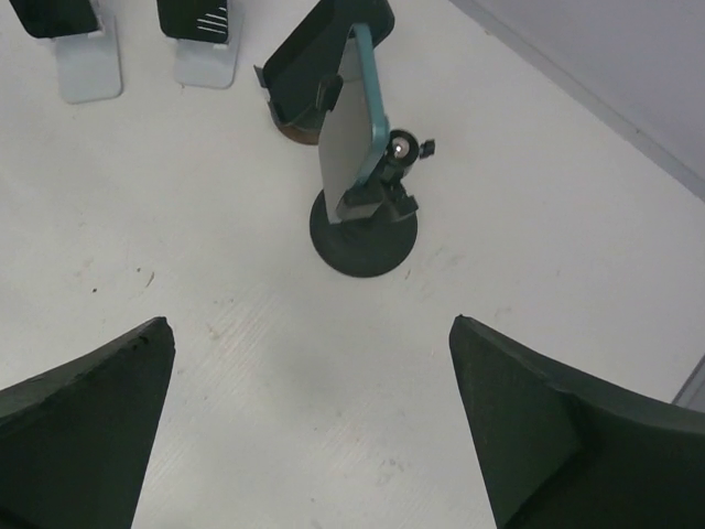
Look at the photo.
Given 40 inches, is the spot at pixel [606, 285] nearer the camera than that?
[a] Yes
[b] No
[a]
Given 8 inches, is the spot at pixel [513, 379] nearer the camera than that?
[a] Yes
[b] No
[a]
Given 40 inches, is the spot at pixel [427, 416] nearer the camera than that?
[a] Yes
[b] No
[a]
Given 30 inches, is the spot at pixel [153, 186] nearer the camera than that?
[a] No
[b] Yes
[b]
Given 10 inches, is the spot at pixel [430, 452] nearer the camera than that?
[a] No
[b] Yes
[a]
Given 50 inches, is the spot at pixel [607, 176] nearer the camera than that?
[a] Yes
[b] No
[a]
